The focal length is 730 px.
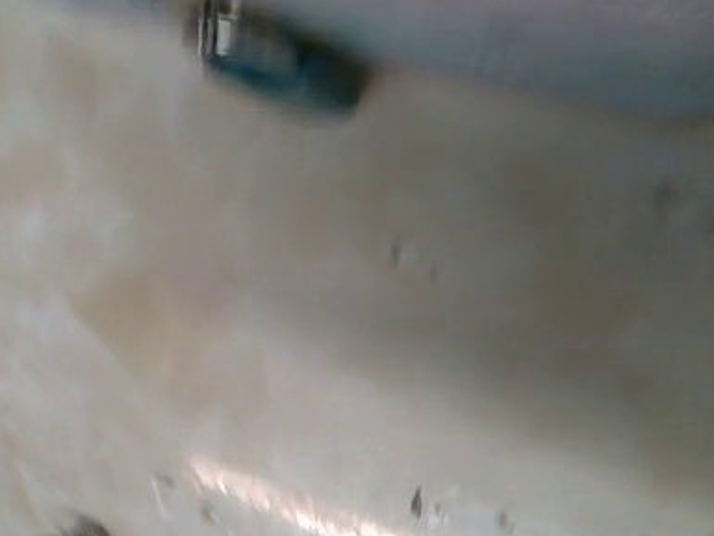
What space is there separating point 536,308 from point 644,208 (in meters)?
0.027

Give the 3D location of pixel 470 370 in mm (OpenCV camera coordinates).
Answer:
(23, 21, 154)

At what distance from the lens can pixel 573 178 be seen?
14.8 cm

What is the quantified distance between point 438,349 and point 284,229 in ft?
0.146

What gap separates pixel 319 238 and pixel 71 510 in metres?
0.105

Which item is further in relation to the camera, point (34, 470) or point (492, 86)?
point (34, 470)

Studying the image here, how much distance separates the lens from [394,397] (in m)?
0.160

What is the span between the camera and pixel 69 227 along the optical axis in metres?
0.191

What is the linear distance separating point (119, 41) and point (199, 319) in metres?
0.075

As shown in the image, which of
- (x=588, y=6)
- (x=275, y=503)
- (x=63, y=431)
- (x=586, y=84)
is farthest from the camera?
(x=63, y=431)

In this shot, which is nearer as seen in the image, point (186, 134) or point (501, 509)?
point (501, 509)

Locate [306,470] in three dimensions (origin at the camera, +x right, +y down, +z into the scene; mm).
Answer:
(-12, 47, 167)

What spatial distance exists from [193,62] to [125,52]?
2.1 cm

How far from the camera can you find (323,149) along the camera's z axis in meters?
0.166

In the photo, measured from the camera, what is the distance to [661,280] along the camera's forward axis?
143 millimetres

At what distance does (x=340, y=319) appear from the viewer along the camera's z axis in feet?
0.540

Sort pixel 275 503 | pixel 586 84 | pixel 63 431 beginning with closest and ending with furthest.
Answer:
pixel 586 84 → pixel 275 503 → pixel 63 431

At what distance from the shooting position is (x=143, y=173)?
18.3 centimetres

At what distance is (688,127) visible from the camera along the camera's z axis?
0.142 meters

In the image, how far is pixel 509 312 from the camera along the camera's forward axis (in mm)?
152

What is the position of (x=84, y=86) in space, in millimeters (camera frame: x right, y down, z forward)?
(-72, -48, 190)

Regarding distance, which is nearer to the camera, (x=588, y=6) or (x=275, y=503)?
(x=588, y=6)
